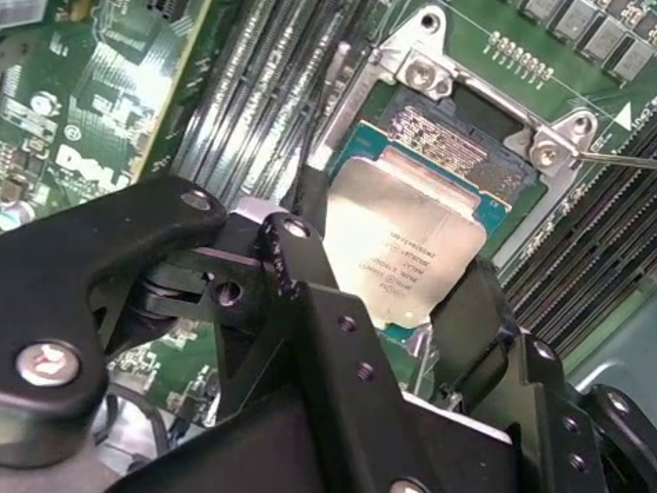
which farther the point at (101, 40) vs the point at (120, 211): the point at (101, 40)
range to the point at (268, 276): 10.5 centimetres
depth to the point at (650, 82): 16.0 centimetres
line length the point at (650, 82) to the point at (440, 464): 14.1 centimetres
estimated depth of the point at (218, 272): 10.4 centimetres
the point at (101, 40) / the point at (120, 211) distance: 10.6 centimetres
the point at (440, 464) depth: 7.6 centimetres
